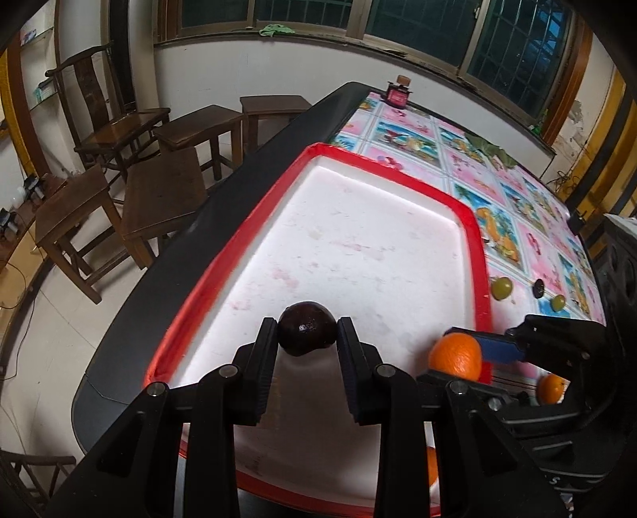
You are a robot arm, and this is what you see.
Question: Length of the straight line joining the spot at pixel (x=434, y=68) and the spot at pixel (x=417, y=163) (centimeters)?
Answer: Approx. 115.7 centimetres.

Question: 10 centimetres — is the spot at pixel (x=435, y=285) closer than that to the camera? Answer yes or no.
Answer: No.

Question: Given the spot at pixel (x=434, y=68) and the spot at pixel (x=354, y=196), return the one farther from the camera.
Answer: The spot at pixel (x=434, y=68).

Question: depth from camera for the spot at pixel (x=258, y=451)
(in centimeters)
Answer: Approx. 11.0 centimetres.

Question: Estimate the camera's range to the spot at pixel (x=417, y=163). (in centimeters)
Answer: Approx. 33.2 centimetres.

